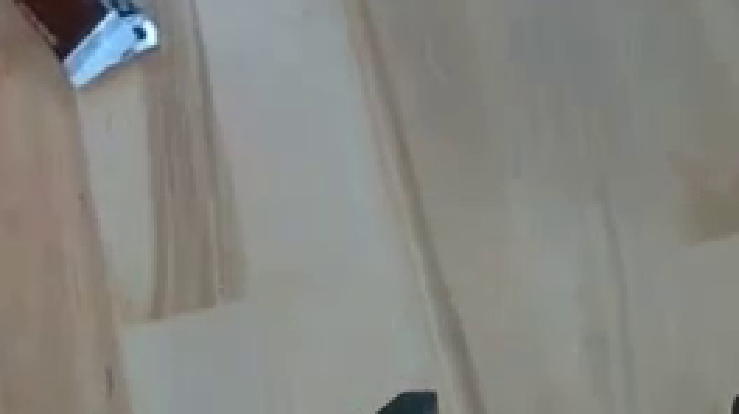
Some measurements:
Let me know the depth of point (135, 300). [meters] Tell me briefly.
From the viewpoint of this photo, point (135, 300) is 0.298 metres away.

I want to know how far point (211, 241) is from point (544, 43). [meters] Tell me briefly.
Measured in 3D, the distance from point (211, 241) to point (544, 43) is 0.126 metres.

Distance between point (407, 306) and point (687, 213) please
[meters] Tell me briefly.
The direct distance between point (407, 306) and point (687, 213) works out to 0.095 metres.

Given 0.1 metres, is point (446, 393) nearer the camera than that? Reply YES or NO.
NO

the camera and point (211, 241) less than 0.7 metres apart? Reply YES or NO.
YES

